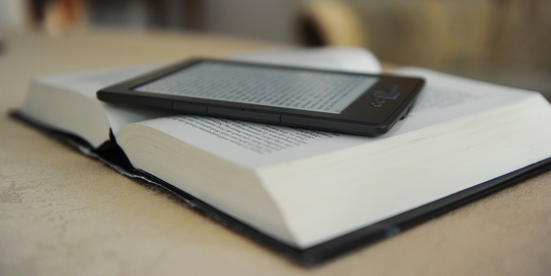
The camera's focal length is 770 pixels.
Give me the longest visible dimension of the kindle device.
roughly 0.155 m
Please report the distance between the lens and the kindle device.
roughly 0.380 m
